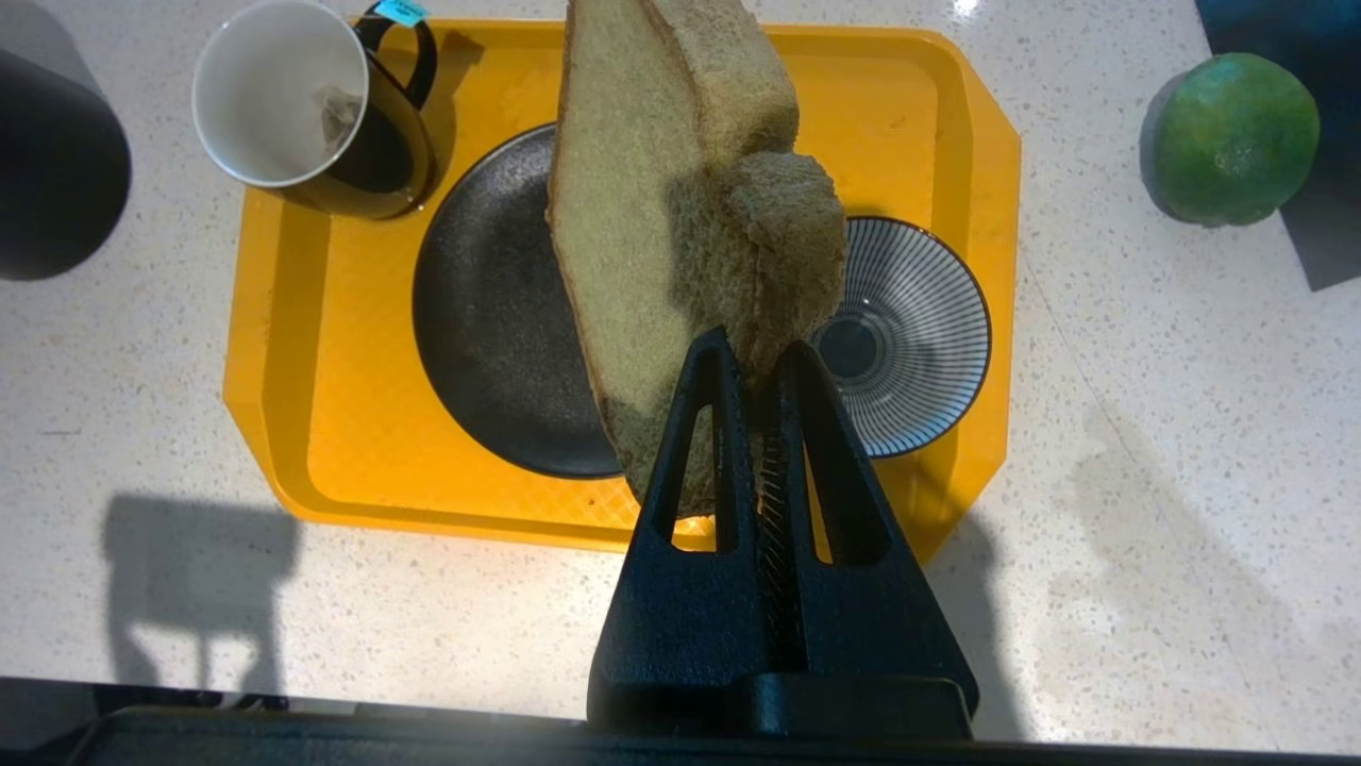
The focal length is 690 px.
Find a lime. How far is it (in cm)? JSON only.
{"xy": [1236, 131], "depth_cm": 32.8}
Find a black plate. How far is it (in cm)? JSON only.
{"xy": [498, 344], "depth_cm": 39.5}
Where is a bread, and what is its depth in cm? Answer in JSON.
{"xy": [696, 219], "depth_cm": 13.1}
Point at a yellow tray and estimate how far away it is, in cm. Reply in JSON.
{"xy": [370, 461], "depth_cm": 40.8}
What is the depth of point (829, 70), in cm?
40.1
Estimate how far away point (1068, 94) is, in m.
0.391
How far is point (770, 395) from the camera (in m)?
0.119
